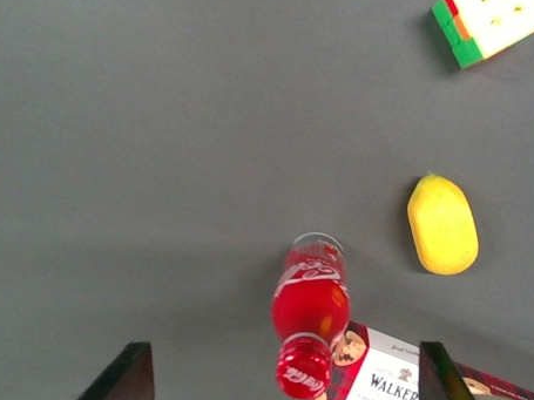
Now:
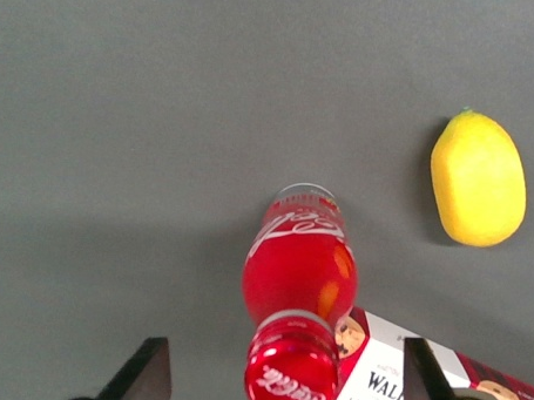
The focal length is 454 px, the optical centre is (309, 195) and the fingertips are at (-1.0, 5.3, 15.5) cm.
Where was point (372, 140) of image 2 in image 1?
[363, 196]
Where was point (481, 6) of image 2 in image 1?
[438, 92]
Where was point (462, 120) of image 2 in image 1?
[426, 182]
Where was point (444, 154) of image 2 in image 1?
[414, 208]
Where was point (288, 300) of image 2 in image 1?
[300, 326]
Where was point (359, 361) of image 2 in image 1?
[362, 366]
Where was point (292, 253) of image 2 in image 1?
[303, 294]
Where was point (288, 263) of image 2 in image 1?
[301, 301]
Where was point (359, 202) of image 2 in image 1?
[357, 243]
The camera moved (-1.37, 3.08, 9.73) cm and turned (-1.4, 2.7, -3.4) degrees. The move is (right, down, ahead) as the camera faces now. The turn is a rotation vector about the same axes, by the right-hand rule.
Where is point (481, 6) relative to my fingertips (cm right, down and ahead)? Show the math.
Same point in image 1: (438, 92)
Lens distortion: small
With the camera's turn undone = (438, 92) rotated by (1.4, -2.7, 3.4) degrees = (422, 89)
Disparity in y = 89 - 6 = 83 px
Pixels from centre = 89 - 195 = -106 px
Depth = (focal length · move down - pixels from centre · move ahead) / disparity = (454 · 3.08 - (-106) · 9.73) / 83 = (1398.32 - (-1031.38)) / 83 = 2429.7 / 83 = 29.3 cm
Right of the camera = (x - centre x) · depth / focal length = (481 - 309) · 29.3 / 454 = 11.1 cm
Down from the camera = (y - centre y) · depth / focal length = (6 - 195) · 29.3 / 454 = -12.2 cm
From the fingertips = (right, down, depth) - fingertips = (11.1, -12.2, 29.3) - (-1.0, 5.3, 15.5) = (12.1, -17.5, 13.8) cm
Would the fingertips close on that exact spot? no
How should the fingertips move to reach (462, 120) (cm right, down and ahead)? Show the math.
Same point in image 1: (426, 182)
Lens distortion: small
With the camera's turn undone = (426, 182) rotated by (1.4, -2.7, 3.4) degrees = (404, 177)
Disparity in x = 404 - 462 = -58 px
Pixels from centre = 404 - 309 = 95 px
Depth = (focal length · move right - pixels from centre · move ahead) / disparity = (454 · (-1.37) - 95 · 9.73) / (-58) = (-621.98 - 924.35) / (-58) = -1546.33 / (-58) = 26.7 cm
Right of the camera = (x - centre x) · depth / focal length = (462 - 309) · 26.7 / 454 = 9.0 cm
Down from the camera = (y - centre y) · depth / focal length = (120 - 195) · 26.7 / 454 = -4.4 cm
From the fingertips = (right, down, depth) - fingertips = (9.0, -4.4, 26.7) - (-1.0, 5.3, 15.5) = (10.0, -9.7, 11.2) cm
Would the fingertips close on that exact spot? no
